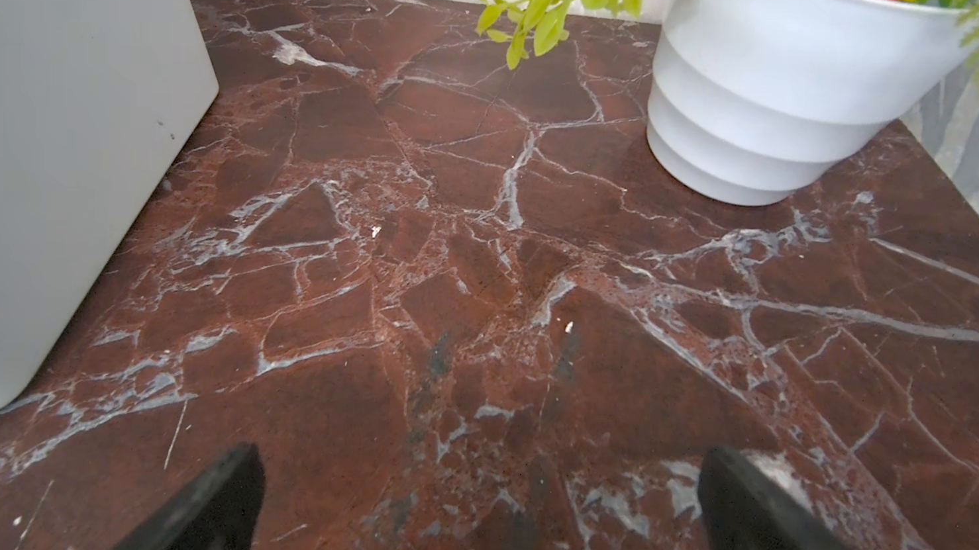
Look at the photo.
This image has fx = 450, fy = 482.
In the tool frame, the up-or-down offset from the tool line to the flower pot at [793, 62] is 2.3 inches up.
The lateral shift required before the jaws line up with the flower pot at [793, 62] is 5.0 inches to the right.
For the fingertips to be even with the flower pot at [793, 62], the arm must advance 4.7 inches.
